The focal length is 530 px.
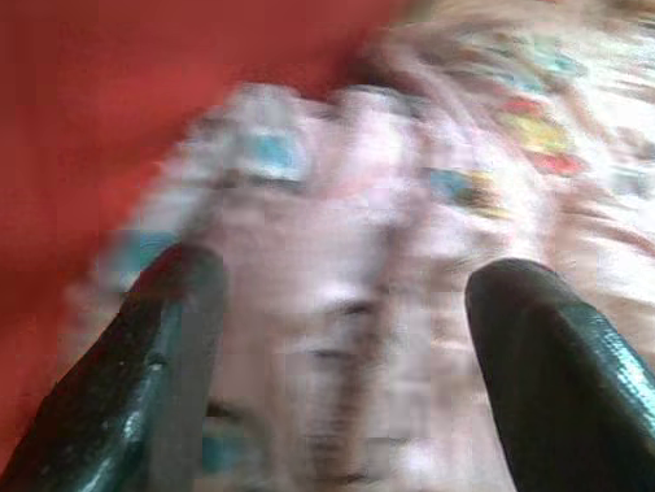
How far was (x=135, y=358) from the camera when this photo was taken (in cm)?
6.3

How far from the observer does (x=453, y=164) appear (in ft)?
1.33

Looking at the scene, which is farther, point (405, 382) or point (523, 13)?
point (523, 13)

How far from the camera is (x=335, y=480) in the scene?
0.27 metres

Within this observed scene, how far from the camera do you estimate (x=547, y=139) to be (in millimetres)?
578

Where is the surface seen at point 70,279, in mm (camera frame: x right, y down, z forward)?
(-119, 16, 236)

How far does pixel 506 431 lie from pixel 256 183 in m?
0.23

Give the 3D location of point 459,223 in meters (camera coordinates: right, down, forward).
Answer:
(0.088, -0.015, 0.354)

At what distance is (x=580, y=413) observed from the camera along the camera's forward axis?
0.07m

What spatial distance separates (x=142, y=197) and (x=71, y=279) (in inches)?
2.16

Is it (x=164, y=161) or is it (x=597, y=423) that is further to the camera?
(x=164, y=161)

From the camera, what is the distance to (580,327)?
71mm

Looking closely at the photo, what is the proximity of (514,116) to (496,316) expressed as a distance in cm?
56.1

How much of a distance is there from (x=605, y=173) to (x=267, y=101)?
14.96 inches

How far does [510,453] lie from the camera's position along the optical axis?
88 millimetres

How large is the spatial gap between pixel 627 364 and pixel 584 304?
0.049ft

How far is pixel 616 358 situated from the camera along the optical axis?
0.07 m

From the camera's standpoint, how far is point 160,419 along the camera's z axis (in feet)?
0.20

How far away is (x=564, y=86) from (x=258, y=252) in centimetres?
57.7

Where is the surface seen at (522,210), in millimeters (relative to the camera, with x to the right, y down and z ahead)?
(162, -29, 443)

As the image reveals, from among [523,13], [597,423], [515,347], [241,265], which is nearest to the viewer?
[597,423]

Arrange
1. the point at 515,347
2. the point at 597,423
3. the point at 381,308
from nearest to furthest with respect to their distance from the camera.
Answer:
the point at 597,423 → the point at 515,347 → the point at 381,308

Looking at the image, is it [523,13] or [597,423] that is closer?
[597,423]
